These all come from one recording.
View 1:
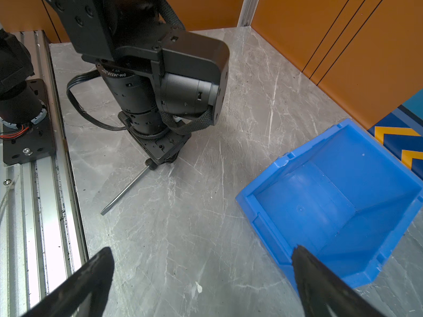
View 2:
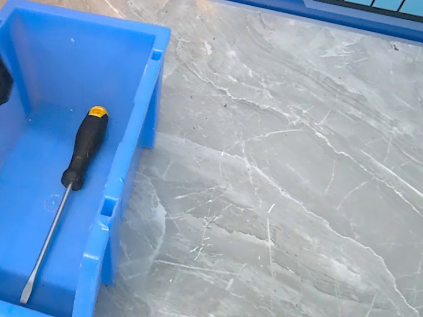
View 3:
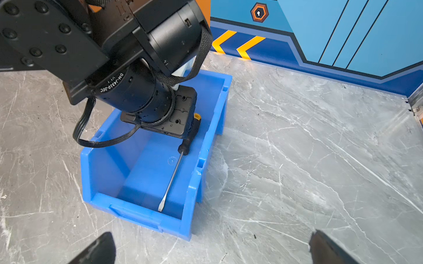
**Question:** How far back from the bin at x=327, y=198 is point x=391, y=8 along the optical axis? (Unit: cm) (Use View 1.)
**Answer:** 6.4 cm

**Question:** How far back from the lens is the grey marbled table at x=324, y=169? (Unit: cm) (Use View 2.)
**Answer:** 41.8 cm

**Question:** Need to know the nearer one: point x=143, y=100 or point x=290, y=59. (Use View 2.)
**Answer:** point x=143, y=100

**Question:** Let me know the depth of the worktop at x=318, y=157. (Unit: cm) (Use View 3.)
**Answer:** 38.1 cm

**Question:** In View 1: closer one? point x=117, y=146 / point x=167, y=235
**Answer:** point x=167, y=235

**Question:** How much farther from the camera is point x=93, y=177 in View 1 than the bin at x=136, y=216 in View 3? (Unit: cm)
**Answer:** 4.4 cm

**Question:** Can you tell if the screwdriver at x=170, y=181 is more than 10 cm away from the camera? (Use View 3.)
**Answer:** yes

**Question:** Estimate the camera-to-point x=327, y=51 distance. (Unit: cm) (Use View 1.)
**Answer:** 57.7 cm

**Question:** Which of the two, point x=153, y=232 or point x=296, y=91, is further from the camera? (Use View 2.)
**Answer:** point x=296, y=91

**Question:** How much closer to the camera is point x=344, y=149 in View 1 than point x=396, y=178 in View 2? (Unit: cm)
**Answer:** 7.5 cm

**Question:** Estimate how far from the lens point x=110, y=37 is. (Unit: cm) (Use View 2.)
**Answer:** 33.2 cm

